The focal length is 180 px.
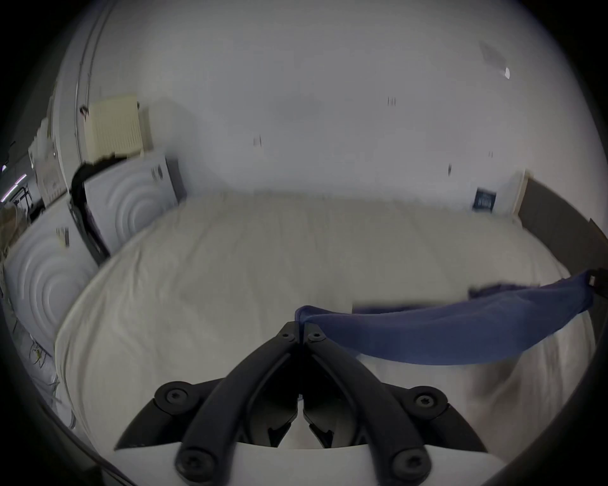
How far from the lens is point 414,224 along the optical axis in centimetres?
54.4

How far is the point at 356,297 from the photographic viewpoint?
0.319 metres

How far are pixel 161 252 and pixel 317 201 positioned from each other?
1.950ft

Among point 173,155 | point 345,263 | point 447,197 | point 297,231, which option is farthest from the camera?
point 173,155

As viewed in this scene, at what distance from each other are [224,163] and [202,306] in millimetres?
895

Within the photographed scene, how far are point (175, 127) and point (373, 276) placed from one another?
53.78 inches

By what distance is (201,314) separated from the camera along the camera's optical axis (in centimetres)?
28.9

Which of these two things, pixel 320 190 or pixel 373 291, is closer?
pixel 373 291

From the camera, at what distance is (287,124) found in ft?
2.427

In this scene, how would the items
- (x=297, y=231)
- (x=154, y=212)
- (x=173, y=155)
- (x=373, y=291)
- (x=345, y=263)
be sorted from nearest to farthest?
(x=373, y=291), (x=345, y=263), (x=297, y=231), (x=154, y=212), (x=173, y=155)

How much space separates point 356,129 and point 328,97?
19.7 cm

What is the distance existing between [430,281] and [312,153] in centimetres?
74.3

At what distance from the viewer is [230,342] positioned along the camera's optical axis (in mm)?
249

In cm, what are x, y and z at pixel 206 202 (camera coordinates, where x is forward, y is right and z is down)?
(75.8, -46.3, -19.7)

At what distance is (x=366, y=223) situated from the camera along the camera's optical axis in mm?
554

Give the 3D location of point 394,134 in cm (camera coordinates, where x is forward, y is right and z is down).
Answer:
(65.9, 41.3, -50.2)

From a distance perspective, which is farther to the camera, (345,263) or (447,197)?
(447,197)

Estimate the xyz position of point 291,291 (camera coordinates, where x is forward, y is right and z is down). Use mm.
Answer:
(336, -25, 92)

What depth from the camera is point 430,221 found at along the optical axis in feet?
1.863

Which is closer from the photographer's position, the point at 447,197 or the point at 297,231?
the point at 297,231

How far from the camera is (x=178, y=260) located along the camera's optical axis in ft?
1.371

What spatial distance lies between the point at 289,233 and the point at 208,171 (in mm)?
837

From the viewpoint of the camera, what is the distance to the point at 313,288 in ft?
1.125
